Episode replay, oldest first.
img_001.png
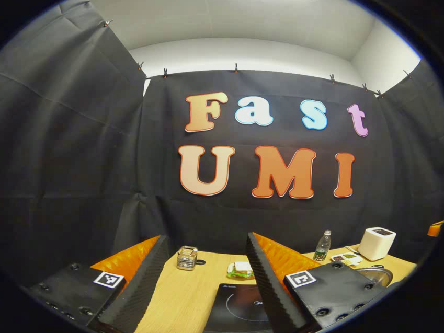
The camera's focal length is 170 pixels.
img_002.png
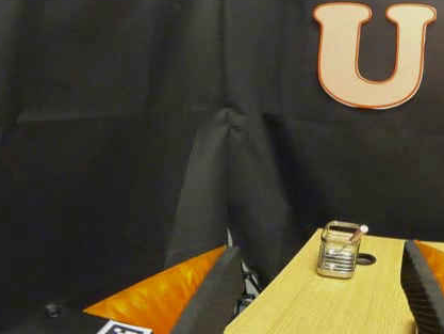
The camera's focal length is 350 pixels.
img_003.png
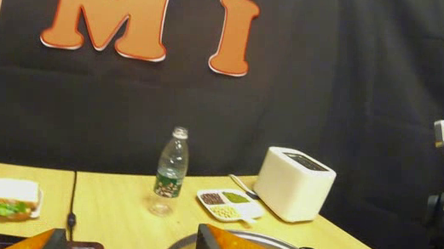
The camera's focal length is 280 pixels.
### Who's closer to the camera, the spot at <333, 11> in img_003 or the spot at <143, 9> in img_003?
the spot at <143, 9> in img_003

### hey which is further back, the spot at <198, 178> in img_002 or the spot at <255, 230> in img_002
the spot at <255, 230> in img_002

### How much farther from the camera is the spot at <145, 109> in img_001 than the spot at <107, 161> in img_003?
167 mm

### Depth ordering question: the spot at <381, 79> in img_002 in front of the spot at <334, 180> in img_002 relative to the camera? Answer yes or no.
yes

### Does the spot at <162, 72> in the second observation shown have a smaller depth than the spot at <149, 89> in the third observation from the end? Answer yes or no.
yes

